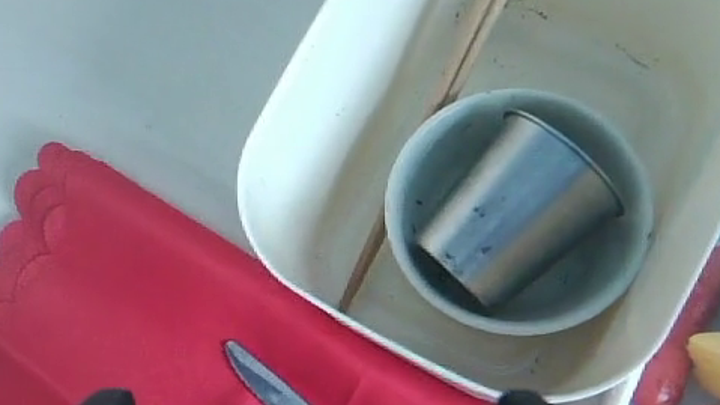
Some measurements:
grip width for the steel cup - 5.8 cm.
the steel cup located at (513, 207) to the wooden chopsticks located at (465, 44) straight line - 14.6 cm.
the steel cup tip-to-tip length - 8.2 cm.
closer one (the wooden chopsticks, the pale round bowl) - The pale round bowl.
estimated depth of the steel cup - 34.8 cm.
